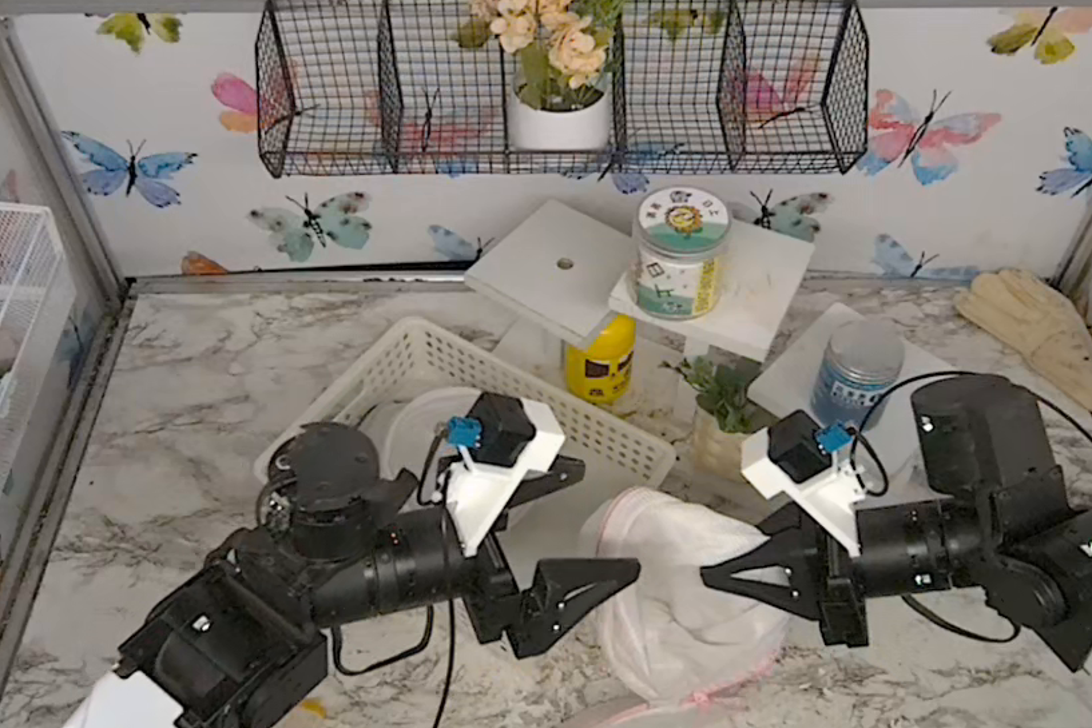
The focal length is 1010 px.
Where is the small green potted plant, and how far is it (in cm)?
(722, 386), 100.9 cm
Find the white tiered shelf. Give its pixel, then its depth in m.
(564, 271), 1.033 m
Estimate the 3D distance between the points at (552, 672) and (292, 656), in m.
0.447
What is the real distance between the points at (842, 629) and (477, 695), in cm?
40.1
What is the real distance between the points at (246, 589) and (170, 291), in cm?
80.5
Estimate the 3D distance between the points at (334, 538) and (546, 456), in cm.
12.2
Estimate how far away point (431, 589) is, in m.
0.576
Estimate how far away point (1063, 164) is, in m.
1.143
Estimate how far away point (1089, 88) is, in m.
1.077
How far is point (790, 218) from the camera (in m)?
1.226
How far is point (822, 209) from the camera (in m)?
1.209
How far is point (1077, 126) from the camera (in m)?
1.107
